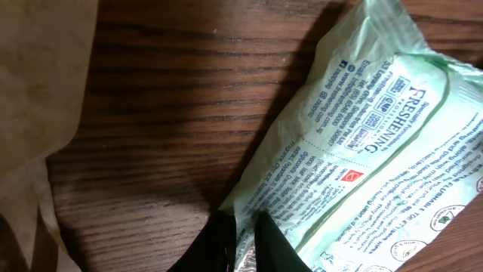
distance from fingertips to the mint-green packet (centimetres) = 5.2
